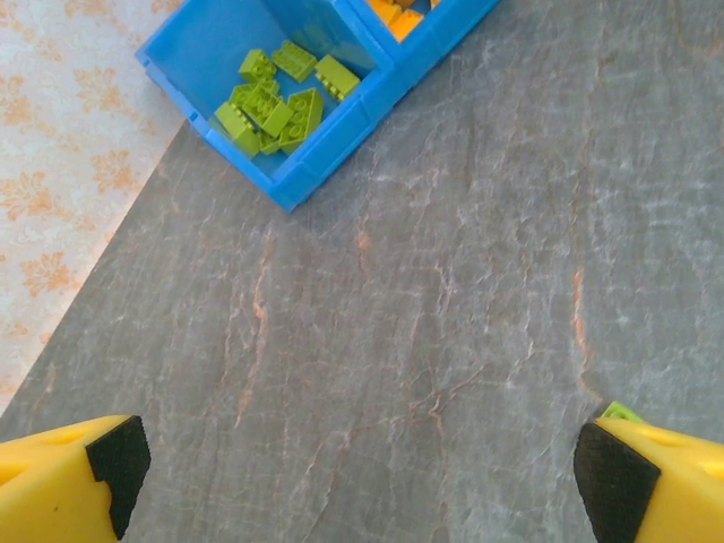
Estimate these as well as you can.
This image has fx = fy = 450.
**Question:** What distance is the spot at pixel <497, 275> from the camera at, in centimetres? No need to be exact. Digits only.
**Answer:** 31

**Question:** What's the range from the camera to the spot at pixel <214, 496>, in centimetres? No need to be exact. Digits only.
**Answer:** 35

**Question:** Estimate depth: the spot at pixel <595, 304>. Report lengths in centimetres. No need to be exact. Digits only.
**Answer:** 28

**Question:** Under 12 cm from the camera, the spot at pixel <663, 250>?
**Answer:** No.

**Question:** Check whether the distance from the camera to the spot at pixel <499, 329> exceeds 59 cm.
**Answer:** No.

